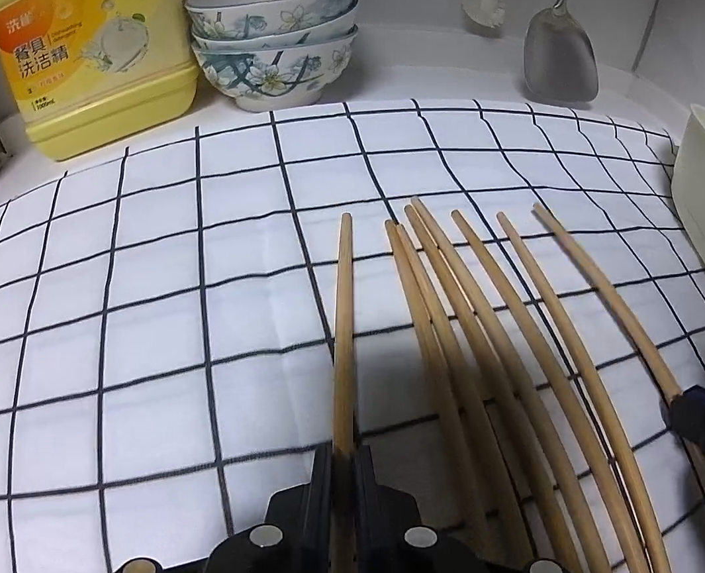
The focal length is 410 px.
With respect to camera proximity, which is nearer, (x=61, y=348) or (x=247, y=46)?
(x=61, y=348)

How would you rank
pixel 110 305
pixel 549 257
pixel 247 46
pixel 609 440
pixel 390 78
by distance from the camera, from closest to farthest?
pixel 609 440, pixel 110 305, pixel 549 257, pixel 247 46, pixel 390 78

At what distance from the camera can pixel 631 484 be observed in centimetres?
11.4

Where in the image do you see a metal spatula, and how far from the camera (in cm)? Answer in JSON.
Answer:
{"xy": [559, 58], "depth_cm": 29.7}

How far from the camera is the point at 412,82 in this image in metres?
0.33

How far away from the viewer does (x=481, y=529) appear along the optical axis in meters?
0.11

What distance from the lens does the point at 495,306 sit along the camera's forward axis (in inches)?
6.59

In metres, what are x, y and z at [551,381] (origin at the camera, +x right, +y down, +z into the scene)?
(0.079, 0.035, 0.144)

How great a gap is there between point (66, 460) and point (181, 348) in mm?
65

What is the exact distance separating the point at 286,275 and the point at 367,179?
0.08 m

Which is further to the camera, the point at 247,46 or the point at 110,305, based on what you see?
the point at 247,46

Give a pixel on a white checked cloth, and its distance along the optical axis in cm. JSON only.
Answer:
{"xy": [111, 342], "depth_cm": 14.7}

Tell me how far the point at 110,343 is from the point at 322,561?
0.13m

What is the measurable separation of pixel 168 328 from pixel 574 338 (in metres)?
0.17

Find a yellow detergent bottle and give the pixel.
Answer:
[89,32]

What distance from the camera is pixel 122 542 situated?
0.10 m

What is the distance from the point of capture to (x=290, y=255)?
0.18 m

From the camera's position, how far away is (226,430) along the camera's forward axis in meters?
0.13

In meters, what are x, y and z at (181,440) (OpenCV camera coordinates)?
(-0.059, 0.051, 0.123)

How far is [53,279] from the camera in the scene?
0.17 metres
